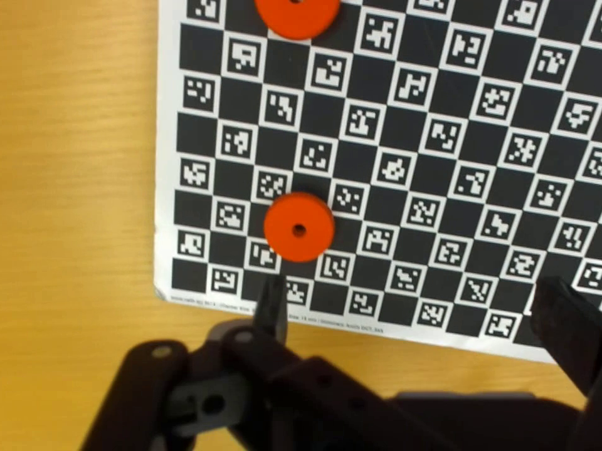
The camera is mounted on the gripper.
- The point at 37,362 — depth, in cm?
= 30.2
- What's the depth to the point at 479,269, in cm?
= 24.7
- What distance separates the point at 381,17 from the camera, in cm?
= 20.4
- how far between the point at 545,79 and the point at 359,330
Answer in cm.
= 16.3
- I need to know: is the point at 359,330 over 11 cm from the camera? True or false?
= True.
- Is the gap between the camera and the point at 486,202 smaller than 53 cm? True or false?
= True.
